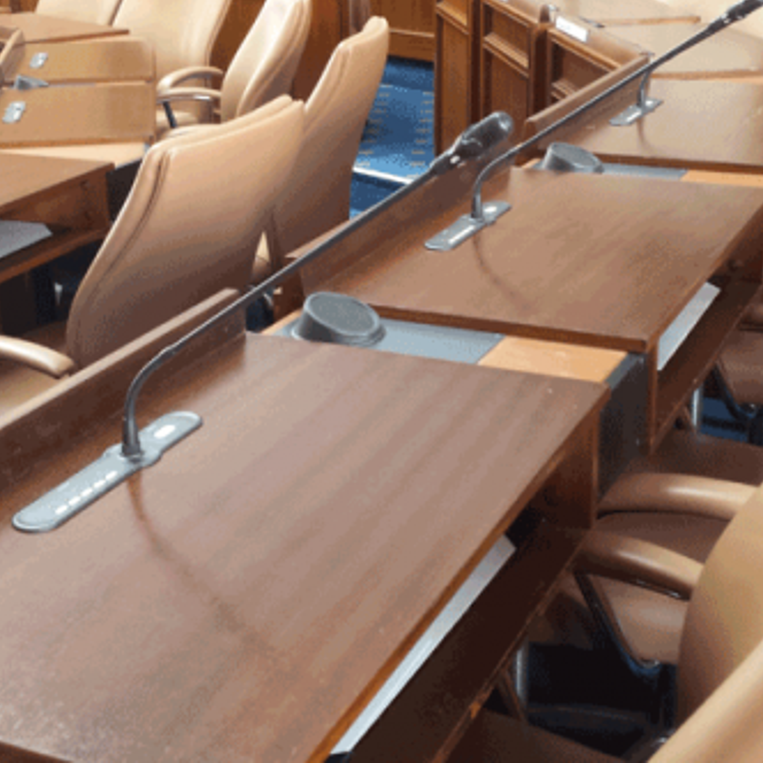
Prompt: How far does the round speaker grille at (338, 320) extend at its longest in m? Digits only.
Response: 0.08

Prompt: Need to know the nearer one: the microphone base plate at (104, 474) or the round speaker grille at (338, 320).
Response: microphone base plate

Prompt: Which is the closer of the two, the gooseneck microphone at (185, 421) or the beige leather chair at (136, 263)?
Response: gooseneck microphone

